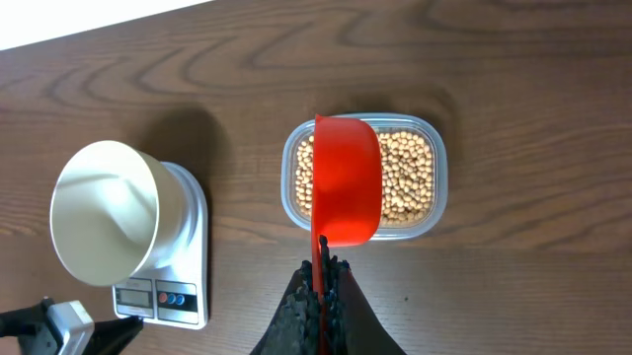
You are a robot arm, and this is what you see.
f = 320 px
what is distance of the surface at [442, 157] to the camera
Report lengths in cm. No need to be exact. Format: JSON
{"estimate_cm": 29}
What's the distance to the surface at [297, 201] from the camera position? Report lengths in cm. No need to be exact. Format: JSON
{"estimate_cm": 34}
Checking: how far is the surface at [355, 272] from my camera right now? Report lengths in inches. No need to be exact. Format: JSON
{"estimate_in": 15}
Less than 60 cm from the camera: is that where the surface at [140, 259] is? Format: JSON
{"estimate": true}
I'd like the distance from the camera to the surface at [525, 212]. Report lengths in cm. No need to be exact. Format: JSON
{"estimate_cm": 33}
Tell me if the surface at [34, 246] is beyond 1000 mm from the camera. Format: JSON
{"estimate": false}
